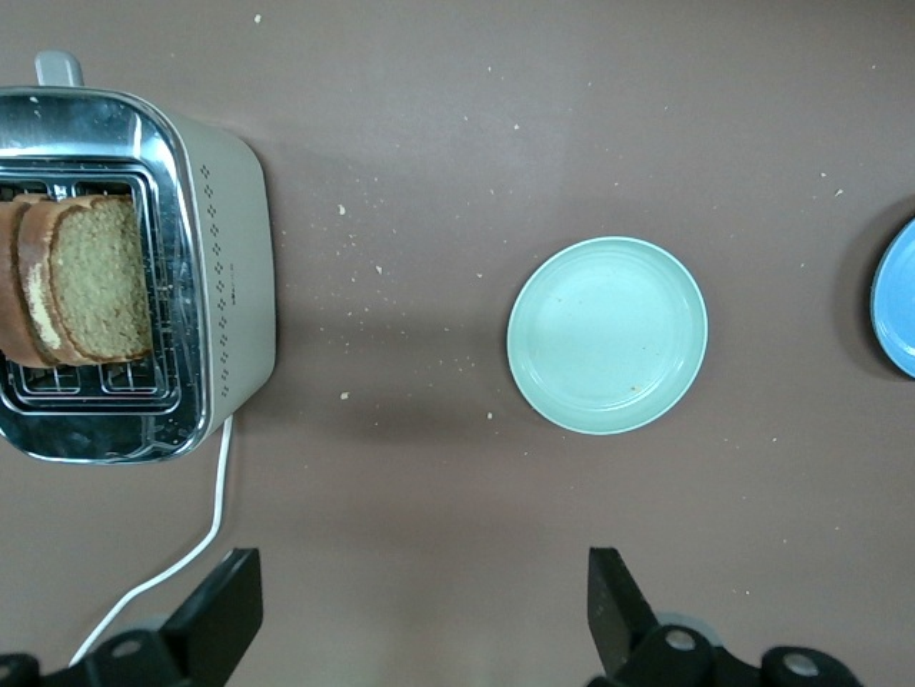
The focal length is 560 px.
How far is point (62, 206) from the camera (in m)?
0.320
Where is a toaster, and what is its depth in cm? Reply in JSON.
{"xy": [75, 139], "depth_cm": 33.8}
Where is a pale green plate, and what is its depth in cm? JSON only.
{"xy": [608, 322], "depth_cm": 55.8}
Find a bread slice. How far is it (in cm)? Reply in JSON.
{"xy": [80, 251], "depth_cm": 33.3}
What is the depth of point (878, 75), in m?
0.513
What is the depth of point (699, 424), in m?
0.591
